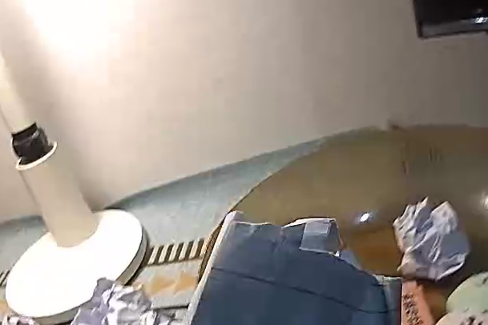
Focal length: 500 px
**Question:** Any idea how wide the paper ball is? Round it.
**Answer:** 2 inches

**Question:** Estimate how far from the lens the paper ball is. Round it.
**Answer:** 13 inches

